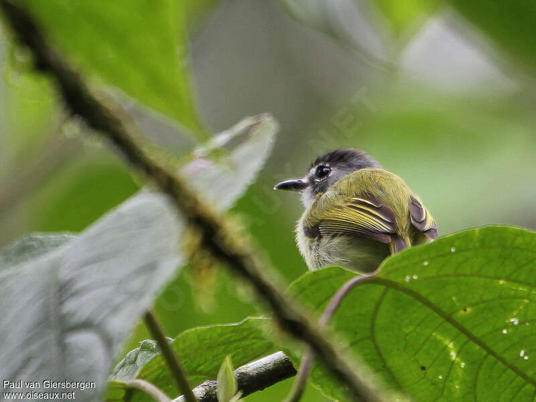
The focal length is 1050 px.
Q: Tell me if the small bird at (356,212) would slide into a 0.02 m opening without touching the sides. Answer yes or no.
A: no
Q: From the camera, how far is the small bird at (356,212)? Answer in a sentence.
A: The range from the camera to the small bird at (356,212) is 13.4 in.
